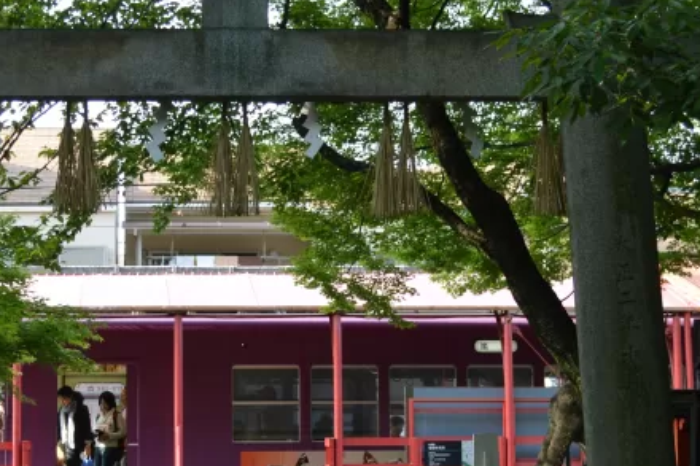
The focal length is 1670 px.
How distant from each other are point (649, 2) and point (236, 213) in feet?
8.45

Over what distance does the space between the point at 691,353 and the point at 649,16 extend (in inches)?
621

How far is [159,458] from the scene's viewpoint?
84.2ft

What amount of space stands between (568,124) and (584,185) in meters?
0.31

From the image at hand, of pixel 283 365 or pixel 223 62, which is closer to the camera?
pixel 223 62

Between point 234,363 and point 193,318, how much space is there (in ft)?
9.15

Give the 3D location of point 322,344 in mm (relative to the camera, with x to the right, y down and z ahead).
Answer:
(-442, 1757, 26403)

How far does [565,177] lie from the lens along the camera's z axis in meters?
8.66

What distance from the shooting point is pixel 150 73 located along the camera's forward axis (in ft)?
26.7

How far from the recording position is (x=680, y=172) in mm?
12609

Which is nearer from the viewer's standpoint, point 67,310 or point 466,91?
point 466,91

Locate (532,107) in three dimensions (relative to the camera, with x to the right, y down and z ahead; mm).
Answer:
(1434, -992, 13406)

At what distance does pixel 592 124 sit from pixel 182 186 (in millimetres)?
6560

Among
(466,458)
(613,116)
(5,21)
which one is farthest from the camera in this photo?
(466,458)

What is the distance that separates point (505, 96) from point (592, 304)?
1.12 m

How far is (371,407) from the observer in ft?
86.6

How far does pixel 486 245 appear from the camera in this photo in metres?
11.6

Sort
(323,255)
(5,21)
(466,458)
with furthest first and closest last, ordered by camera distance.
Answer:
(466,458) → (323,255) → (5,21)

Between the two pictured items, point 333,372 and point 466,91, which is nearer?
point 466,91

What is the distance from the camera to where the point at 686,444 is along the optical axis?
998 cm

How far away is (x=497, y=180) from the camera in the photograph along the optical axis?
14.3m

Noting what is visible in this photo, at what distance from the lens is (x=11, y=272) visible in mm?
14469

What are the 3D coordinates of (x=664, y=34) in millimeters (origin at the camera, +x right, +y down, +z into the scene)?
(1307, -830, 7131)
